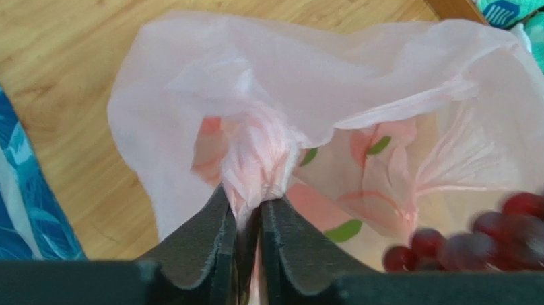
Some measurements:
(1) Tell me: the point at (x=13, y=156) or the point at (x=479, y=16), which is nearer the camera?
Solution: The point at (x=13, y=156).
(2) Between the point at (x=64, y=174) and the point at (x=264, y=172), which is further from where the shot was taken?
Solution: The point at (x=64, y=174).
(3) Which one's further back, the point at (x=77, y=183) or the point at (x=268, y=258)?
Solution: The point at (x=77, y=183).
(4) Estimate how far from the lens the point at (x=106, y=187) is. A rough figure will do.
Solution: 41 centimetres.
